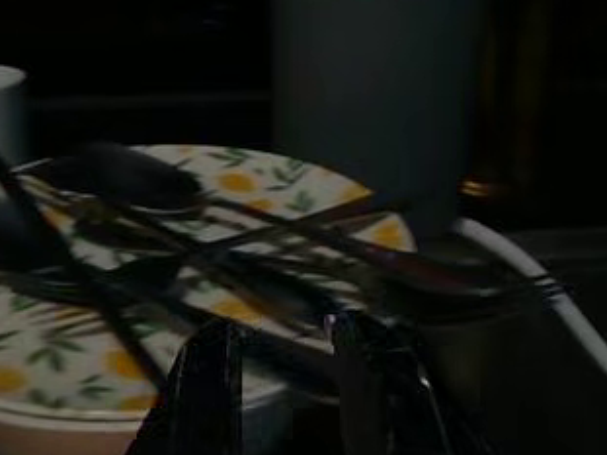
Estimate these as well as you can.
Q1. Work out which of the bowl at x=75, y=383 and the surface at x=94, y=165 is closer to the camera.
A1. the bowl at x=75, y=383

Q2. Distance of the surface at x=508, y=200 from the lens? Roughly is fine.
A2. 497mm

Q3. Is it more than 500mm from the camera to the surface at x=436, y=297?
A3. nope

Q4. Distance, the surface at x=94, y=165 to the bowl at x=75, y=383? Roughly is fine.
A4. 136mm

